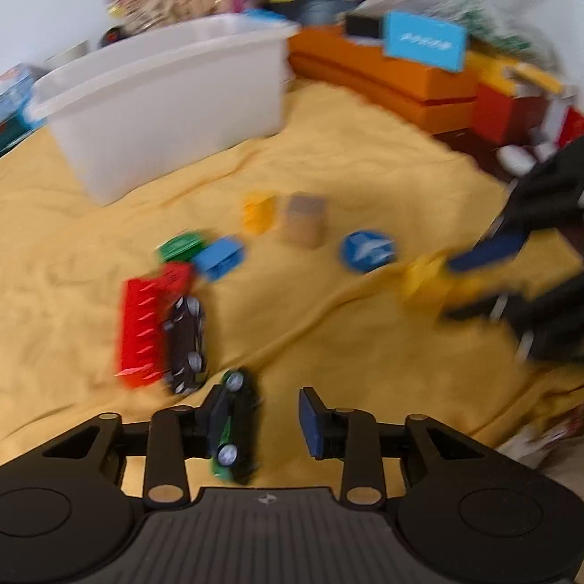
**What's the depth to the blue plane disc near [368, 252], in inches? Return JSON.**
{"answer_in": 9.0}

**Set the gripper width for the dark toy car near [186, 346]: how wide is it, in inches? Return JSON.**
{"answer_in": 1.0}

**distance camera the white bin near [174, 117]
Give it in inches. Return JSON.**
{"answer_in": 10.7}

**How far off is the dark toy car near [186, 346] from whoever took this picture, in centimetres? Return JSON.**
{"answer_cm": 19.8}

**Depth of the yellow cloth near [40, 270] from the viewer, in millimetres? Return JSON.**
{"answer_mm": 258}

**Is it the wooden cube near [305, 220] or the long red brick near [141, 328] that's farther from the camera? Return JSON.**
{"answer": "wooden cube"}

